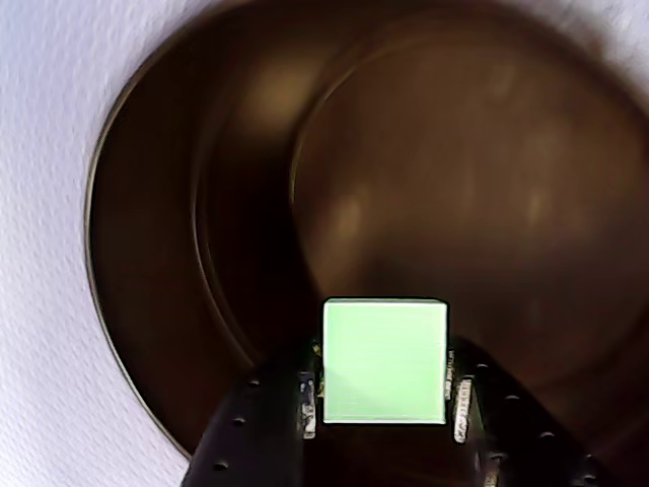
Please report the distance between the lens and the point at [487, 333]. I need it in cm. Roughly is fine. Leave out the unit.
20

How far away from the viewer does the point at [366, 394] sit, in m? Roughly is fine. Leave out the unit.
0.13

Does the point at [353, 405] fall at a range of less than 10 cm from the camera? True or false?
false

